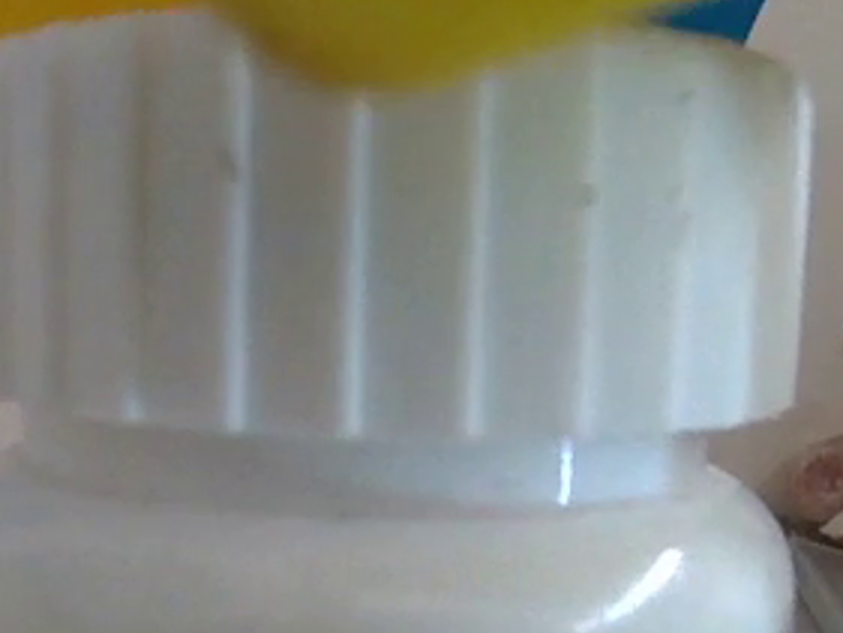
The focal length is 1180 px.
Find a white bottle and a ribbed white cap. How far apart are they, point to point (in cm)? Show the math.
White bottle: at (361, 610), depth: about 5.4 cm
Ribbed white cap: at (547, 247), depth: about 5.5 cm
Gap across the image: about 1.9 cm
Depth gap = 5.5 - 5.4 = 0.1 cm
Straight-line distance = sqrt(gap across the image^2 + depth gap^2) = sqrt(1.9^2 + 0.1^2) = 1.9 cm
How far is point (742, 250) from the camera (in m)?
0.060
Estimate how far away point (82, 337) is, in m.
0.059
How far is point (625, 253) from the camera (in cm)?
5.6
